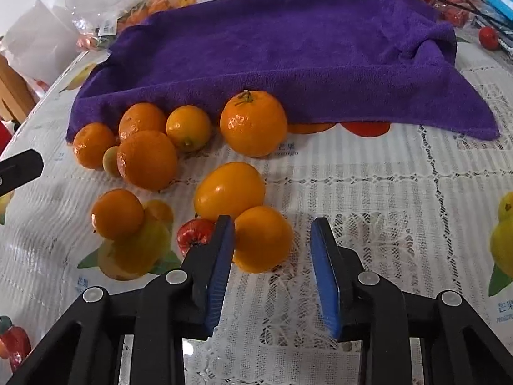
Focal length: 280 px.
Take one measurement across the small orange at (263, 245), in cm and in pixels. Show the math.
Actual size: about 3.3 cm
Endpoints: (263, 272), (264, 205)
Size in pixels = sqrt((264 - 263)^2 + (272 - 205)^2) = 67 px
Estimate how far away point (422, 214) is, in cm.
14.1
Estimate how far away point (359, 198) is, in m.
0.157
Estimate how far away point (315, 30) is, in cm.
29.1
